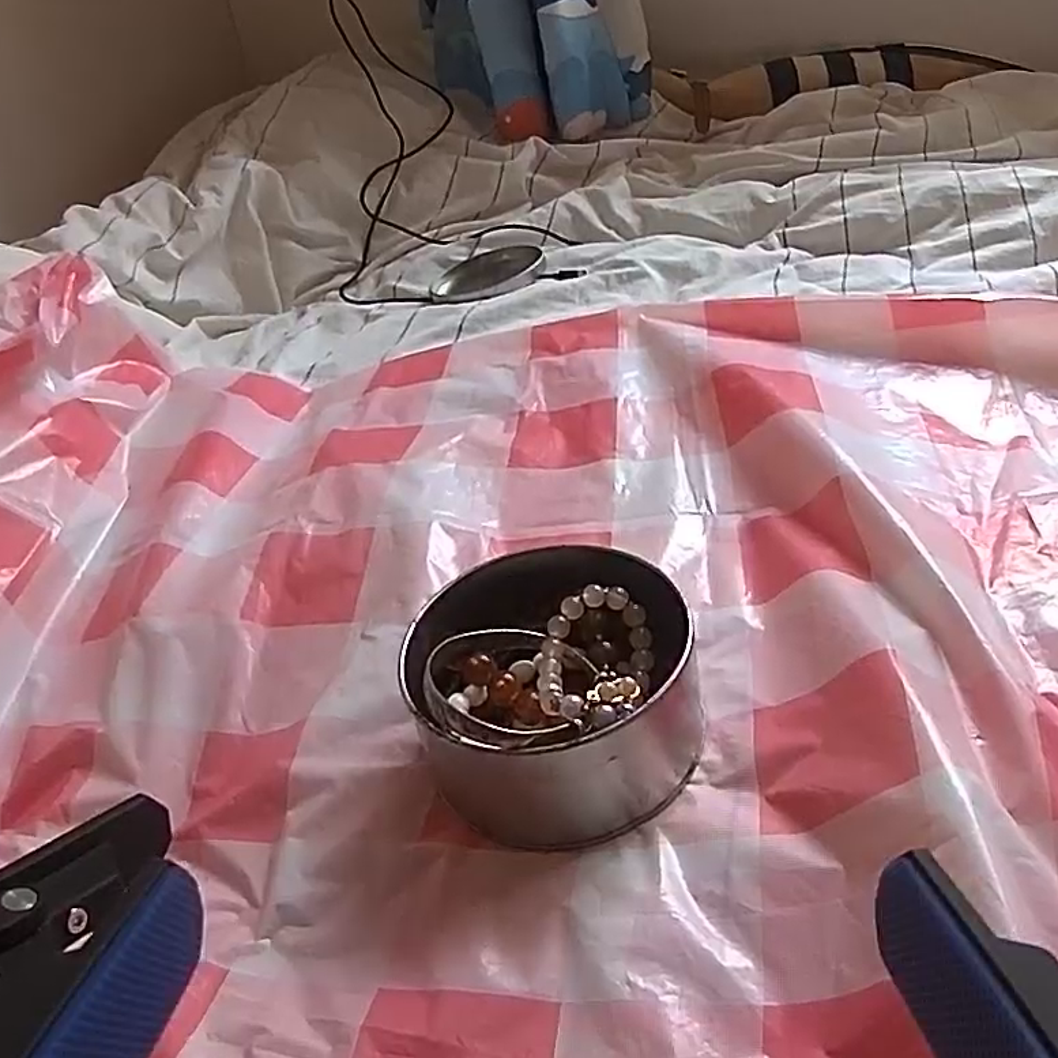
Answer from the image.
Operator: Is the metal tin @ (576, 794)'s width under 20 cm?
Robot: Yes
